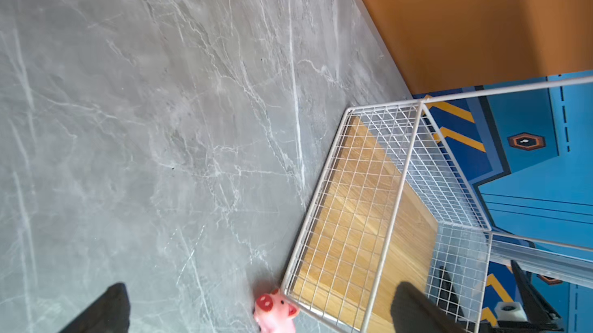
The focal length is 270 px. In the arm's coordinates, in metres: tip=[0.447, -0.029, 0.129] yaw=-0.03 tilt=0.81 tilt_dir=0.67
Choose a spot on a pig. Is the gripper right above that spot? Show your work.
Pig: at (274, 310)
Spot straight below the gripper: (152, 228)
Gap right in the image: about 0.086 m
Gap up in the image: about -0.070 m
Image right, in the arm's axes = (cos(yaw), sin(yaw)) = (cos(-0.03), sin(-0.03)) = (1.000, -0.030)
Image up, in the arm's axes = (-sin(yaw), cos(yaw)) = (0.030, 1.000)
Move = gap right * image right + gap up * image up = 0.086 * (1.000, -0.030) + (-0.070) * (0.030, 1.000) = (0.084, -0.073) m
New position = tip + move = (0.447, -0.029) + (0.084, -0.073) = (0.531, -0.102) m
Length of the move = sqrt(0.084^2 + (-0.073)^2) = 0.111 m
Lined up (within 0.02 m)? 0.111 >= 0.02, so no
